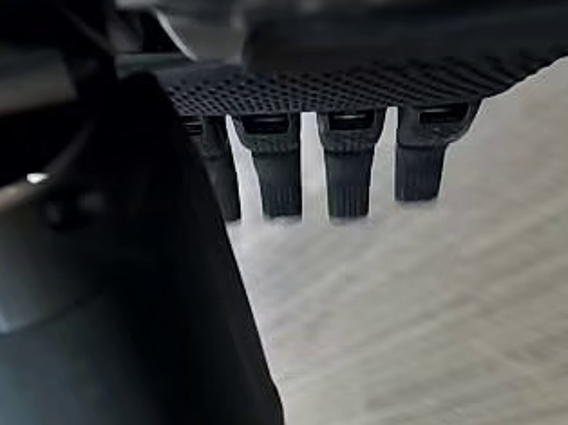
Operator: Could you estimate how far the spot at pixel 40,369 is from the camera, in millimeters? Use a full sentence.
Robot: From where the picture was taken, the spot at pixel 40,369 is about 44 mm away.
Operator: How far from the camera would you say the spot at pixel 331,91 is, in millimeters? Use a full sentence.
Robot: In camera coordinates, the spot at pixel 331,91 has a depth of 85 mm.
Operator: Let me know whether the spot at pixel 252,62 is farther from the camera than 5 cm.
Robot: yes
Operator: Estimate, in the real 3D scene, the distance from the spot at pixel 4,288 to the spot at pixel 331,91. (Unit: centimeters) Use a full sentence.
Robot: As the crow flies, the spot at pixel 4,288 to the spot at pixel 331,91 is 5.7 cm.
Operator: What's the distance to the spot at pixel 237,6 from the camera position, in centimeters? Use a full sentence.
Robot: From the viewpoint of this photo, the spot at pixel 237,6 is 5.7 cm away.
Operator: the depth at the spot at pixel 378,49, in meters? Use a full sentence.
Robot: The spot at pixel 378,49 appears at a camera distance of 0.065 m.
